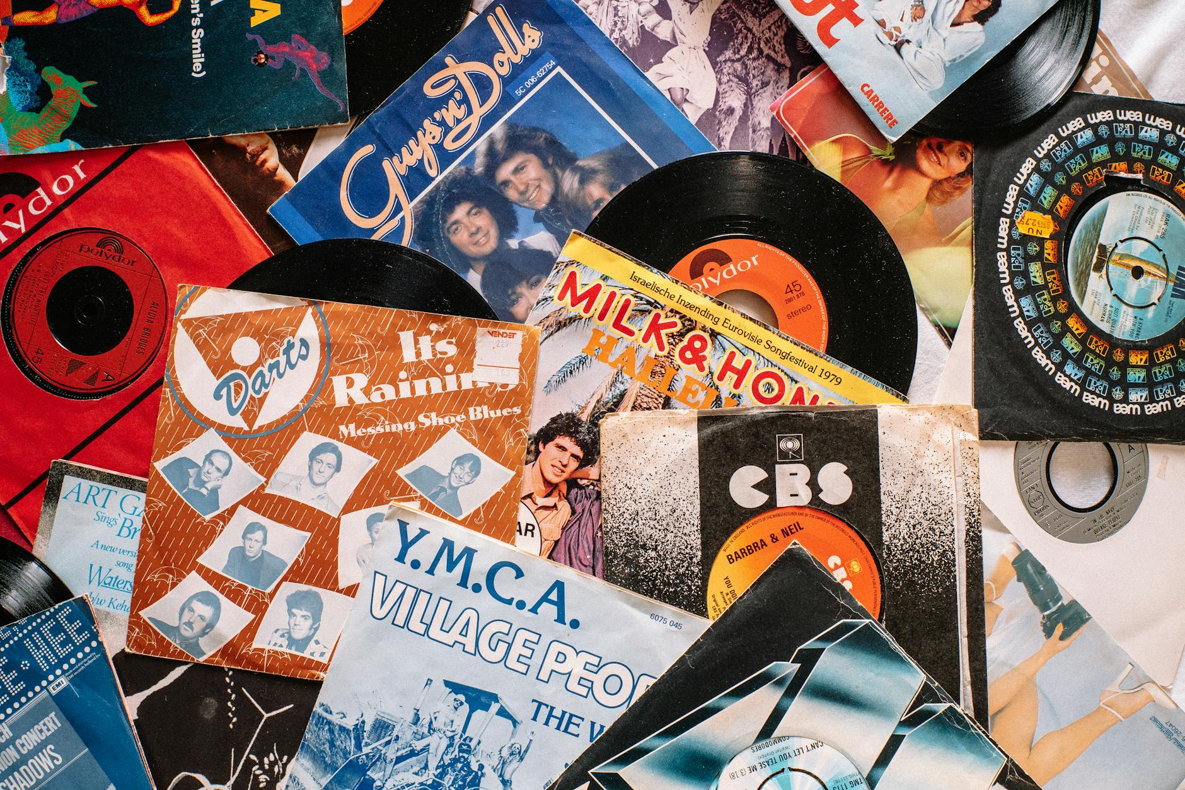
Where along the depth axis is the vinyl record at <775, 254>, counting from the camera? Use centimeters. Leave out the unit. 49.7
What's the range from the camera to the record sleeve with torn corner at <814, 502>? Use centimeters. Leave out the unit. 47.6
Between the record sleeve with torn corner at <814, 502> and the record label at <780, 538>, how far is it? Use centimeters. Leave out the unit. 2.5
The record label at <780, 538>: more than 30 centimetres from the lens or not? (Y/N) Y
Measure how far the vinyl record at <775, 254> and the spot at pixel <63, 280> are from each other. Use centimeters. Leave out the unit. 37.2
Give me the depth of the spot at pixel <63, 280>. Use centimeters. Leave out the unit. 49.8
